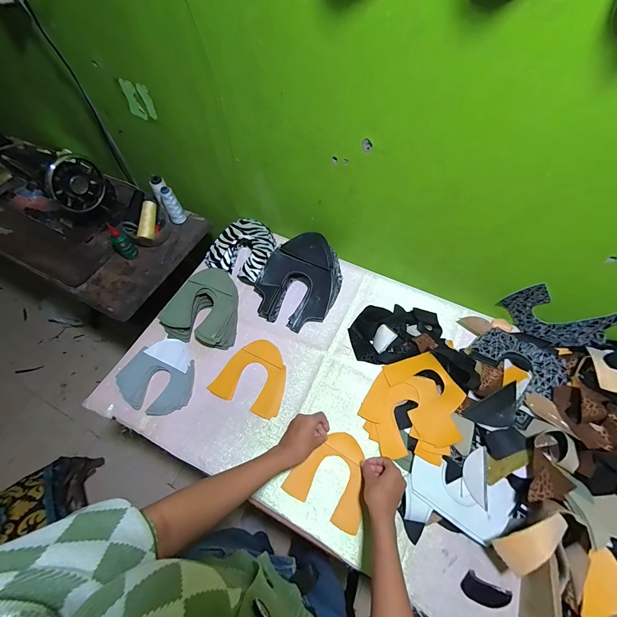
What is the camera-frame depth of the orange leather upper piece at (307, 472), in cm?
59.2
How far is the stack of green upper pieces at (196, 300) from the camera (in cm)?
73.1
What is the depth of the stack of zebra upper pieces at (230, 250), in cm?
81.3
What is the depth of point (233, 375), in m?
0.680
